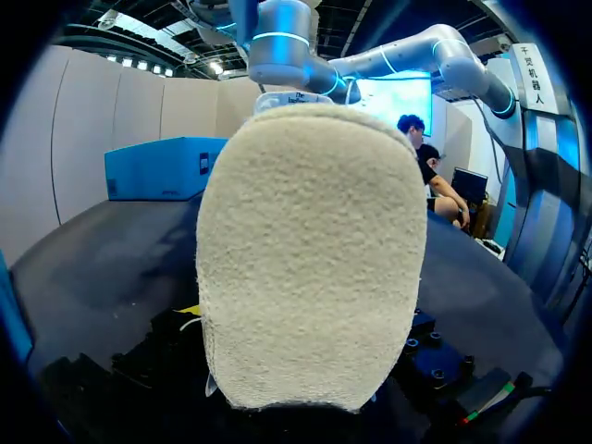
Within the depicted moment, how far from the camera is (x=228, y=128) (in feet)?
7.541

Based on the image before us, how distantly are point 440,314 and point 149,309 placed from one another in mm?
255

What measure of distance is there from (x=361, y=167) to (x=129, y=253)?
0.873ft

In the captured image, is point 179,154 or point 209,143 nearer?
point 179,154

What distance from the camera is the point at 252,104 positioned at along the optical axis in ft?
6.924

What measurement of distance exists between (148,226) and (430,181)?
4.392 ft

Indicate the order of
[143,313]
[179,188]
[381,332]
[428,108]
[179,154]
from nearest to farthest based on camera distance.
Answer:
[381,332] → [143,313] → [179,154] → [179,188] → [428,108]

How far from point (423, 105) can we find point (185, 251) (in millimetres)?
1955

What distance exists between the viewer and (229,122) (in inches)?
89.14

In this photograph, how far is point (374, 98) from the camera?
1485 mm

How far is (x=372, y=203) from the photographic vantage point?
44mm

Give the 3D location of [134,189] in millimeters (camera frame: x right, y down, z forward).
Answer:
(-399, -94, 363)

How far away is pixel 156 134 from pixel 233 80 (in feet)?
4.122

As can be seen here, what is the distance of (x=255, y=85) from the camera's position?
78.76 inches

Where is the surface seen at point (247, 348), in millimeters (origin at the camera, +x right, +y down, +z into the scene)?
(-14, 35, 48)

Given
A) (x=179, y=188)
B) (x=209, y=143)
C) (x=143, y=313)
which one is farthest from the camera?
(x=209, y=143)

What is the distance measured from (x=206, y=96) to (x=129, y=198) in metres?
2.517

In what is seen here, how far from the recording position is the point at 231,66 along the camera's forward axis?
12.468ft

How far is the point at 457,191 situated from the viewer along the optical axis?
183.3 centimetres

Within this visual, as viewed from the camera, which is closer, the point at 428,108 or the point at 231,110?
the point at 428,108

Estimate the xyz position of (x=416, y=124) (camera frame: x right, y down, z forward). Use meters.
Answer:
(0.912, -0.761, 1.101)

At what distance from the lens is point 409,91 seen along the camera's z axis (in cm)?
122.8

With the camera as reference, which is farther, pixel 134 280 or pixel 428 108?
pixel 428 108
